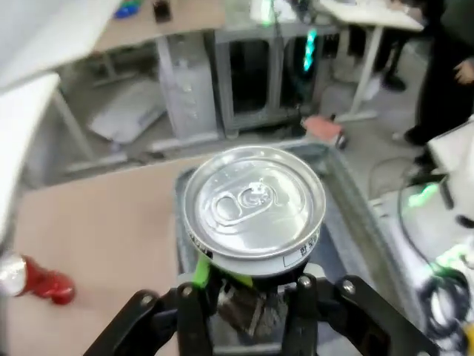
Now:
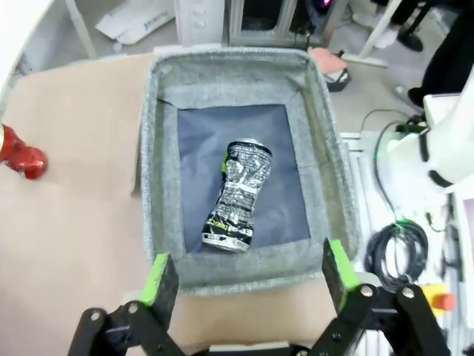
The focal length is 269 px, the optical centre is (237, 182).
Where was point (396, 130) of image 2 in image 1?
[412, 183]
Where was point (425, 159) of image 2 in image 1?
[451, 207]
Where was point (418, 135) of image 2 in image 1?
[438, 185]
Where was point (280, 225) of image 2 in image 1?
hidden
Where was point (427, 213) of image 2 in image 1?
[462, 256]
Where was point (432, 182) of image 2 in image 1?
[461, 226]
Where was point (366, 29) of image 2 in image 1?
[350, 84]
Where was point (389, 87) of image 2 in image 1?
[385, 136]
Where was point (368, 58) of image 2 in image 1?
[359, 114]
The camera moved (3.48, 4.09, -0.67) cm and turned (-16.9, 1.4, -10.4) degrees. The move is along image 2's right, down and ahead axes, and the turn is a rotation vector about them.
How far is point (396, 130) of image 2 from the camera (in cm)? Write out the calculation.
Same point in image 1: (412, 183)
Lens distortion: too large to triangulate
Estimated depth ≈ 56.3 cm
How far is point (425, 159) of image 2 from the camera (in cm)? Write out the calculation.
Same point in image 1: (451, 207)
Lens distortion: too large to triangulate
Estimated depth ≈ 38.1 cm
